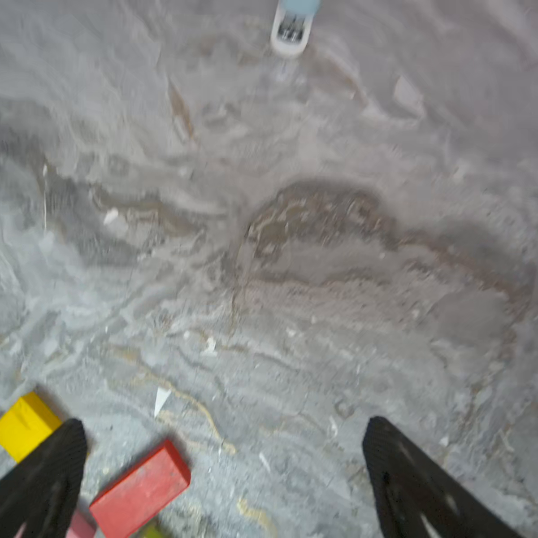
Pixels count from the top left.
Is the yellow brick seen at column 27, row 423 on the gripper's right or left side?
left
What distance along the pointing axis separates the jaws from the yellow brick seen at column 27, row 423?
7.2 cm
